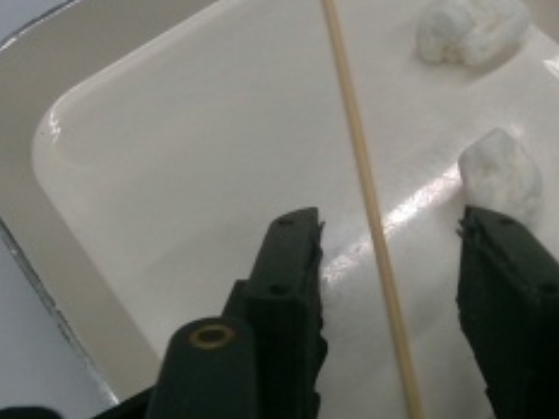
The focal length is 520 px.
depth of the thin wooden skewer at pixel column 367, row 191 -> 5.1 in.
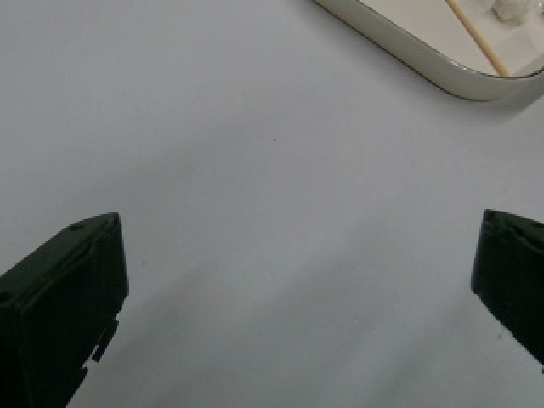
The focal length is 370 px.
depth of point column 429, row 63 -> 7.0 in.
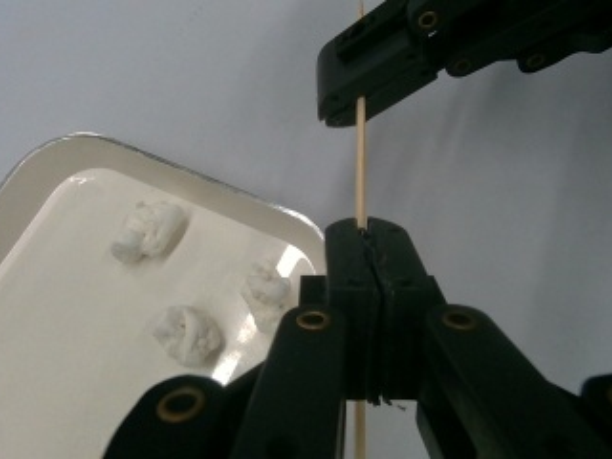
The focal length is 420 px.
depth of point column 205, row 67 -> 8.7 in.
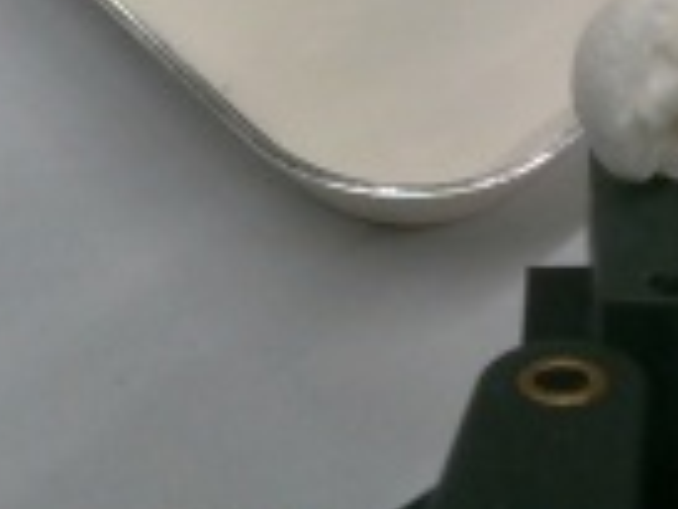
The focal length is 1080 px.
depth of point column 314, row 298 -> 6.3 in.
